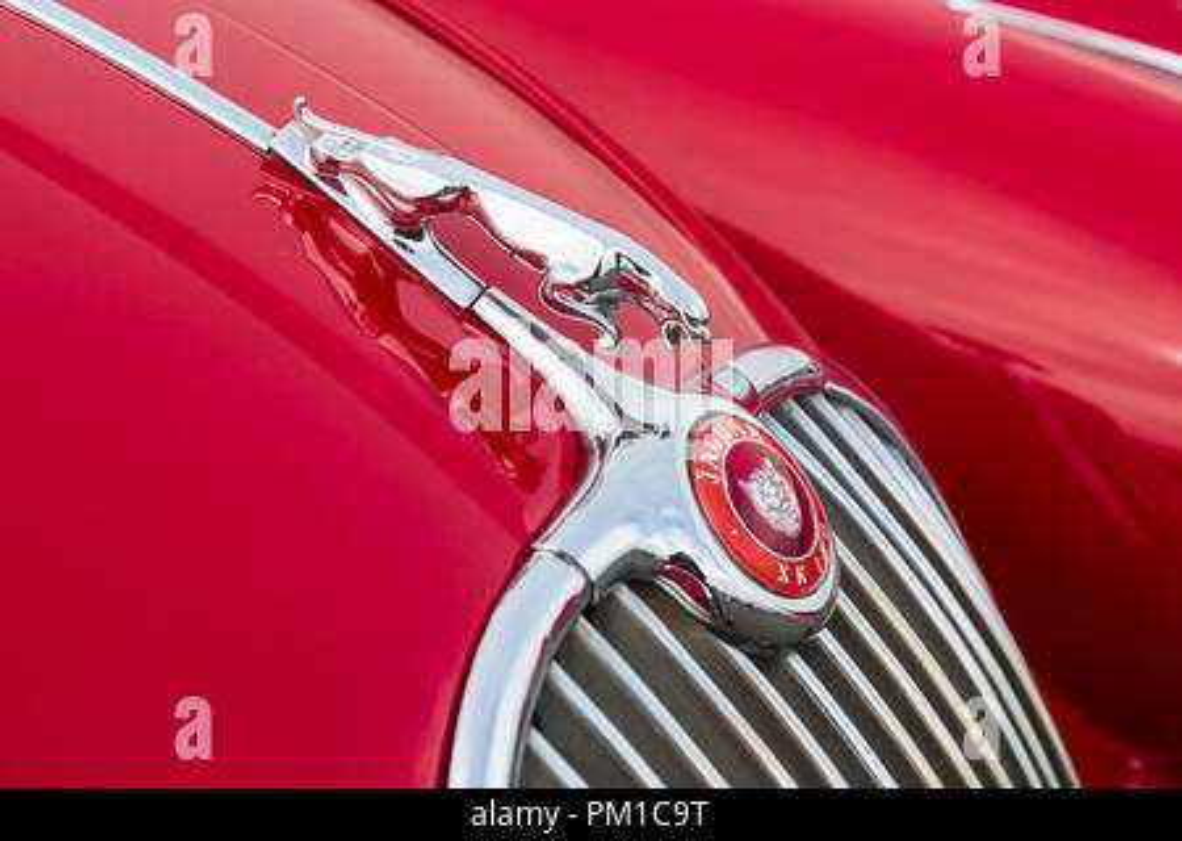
<question>Which lies at a shorter distance from the camera: the round radiator badge at (760, 505) or pixel (854, 240)?</question>
<answer>The round radiator badge at (760, 505) is in front.</answer>
<question>Work out how far the hood ornament at (629, 427) is from the round radiator badge at (760, 505).</question>
<answer>About 5.4 centimeters.</answer>
<question>Pixel (1151, 427) from pixel (836, 329), distance?</question>
<answer>Roughly 13.9 centimeters.</answer>
<question>how far away is the hood ornament at (629, 427) from the camera in this shot</question>
<answer>Maybe 78.3 centimeters.</answer>
<question>Check whether the distance from the camera to pixel (1067, 106) exceeds 200 centimeters.</question>
<answer>no</answer>
<question>distance pixel (1067, 106) and pixel (854, 240)</question>
<answer>Close to 11.0 centimeters.</answer>
<question>Looking at this photo, what's the depth of pixel (1151, 427)?</question>
<answer>89.2 centimeters, roughly.</answer>
